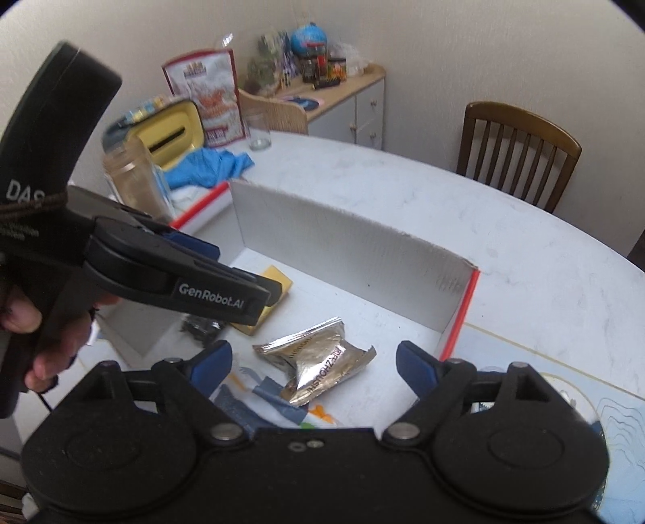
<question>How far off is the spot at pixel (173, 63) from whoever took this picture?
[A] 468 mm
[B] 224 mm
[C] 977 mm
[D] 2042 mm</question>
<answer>A</answer>
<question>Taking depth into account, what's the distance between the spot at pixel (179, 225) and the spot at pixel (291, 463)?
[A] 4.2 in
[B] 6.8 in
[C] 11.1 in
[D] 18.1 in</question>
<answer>C</answer>
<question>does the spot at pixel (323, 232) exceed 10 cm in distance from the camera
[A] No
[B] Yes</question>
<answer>B</answer>
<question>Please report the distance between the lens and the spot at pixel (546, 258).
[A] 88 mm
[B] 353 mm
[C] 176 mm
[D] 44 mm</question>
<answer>B</answer>
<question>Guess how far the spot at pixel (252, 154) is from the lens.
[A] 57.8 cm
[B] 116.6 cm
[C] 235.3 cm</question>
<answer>A</answer>
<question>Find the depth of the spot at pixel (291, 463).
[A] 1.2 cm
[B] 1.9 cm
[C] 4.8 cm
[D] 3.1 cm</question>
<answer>C</answer>
